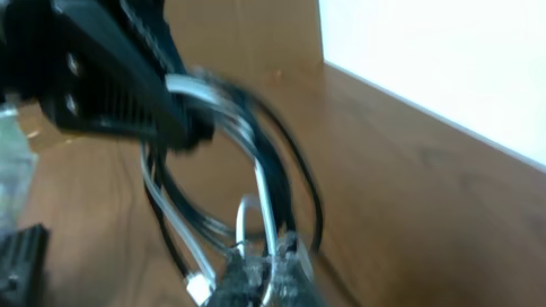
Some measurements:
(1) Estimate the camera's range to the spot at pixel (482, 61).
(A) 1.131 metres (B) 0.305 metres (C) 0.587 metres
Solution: C
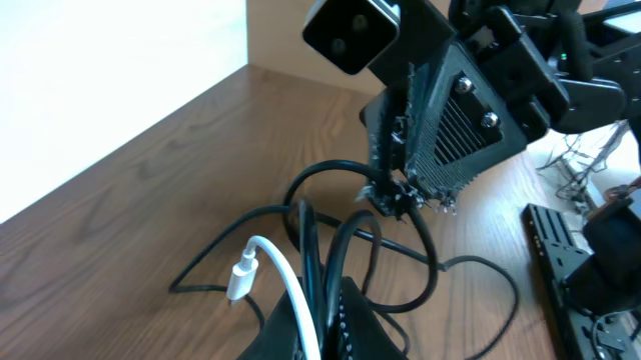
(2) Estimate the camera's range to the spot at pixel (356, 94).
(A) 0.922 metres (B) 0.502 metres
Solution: A
